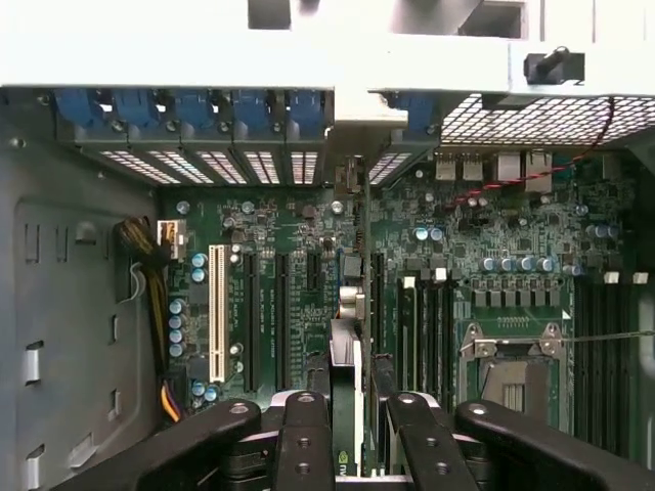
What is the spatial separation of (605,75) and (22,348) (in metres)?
0.211

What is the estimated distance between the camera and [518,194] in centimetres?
27.4

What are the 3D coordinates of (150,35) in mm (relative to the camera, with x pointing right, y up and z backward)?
(-50, 61, -113)

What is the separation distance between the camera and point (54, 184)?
154mm

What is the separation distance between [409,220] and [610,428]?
7.89 inches

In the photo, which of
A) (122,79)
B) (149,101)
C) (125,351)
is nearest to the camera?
(122,79)

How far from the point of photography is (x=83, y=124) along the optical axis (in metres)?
0.149

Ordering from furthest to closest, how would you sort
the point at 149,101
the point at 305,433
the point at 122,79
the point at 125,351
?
the point at 125,351
the point at 149,101
the point at 122,79
the point at 305,433

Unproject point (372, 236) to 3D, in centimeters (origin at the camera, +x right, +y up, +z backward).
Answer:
(3.0, 0.9, -26.9)

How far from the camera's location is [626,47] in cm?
12.4

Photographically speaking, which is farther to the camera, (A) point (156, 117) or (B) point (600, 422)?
(B) point (600, 422)

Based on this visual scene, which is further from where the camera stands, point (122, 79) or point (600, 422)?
point (600, 422)

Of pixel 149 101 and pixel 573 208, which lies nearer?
pixel 149 101

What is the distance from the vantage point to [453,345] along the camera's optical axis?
0.269 m

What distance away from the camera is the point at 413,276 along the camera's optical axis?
0.249 m

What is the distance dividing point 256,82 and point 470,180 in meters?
0.180

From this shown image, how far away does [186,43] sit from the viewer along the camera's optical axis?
0.374 ft

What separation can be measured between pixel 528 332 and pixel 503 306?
26 millimetres

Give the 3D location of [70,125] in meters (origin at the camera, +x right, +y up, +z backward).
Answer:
(-0.097, 0.048, -0.151)

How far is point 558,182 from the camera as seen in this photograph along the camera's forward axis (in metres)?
0.276

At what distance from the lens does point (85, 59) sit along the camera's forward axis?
113 mm

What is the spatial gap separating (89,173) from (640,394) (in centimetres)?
36.7

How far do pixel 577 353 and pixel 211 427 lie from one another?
271 mm
